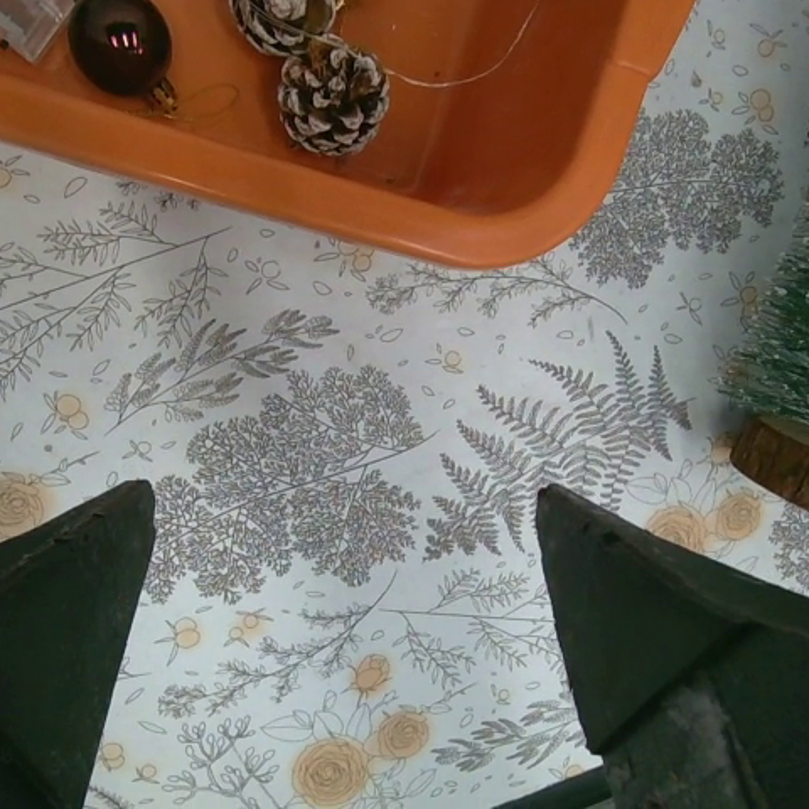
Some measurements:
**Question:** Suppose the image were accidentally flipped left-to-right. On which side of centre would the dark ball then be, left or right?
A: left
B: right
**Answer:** B

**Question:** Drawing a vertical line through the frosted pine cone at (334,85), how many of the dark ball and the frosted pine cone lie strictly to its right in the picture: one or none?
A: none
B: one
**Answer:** A

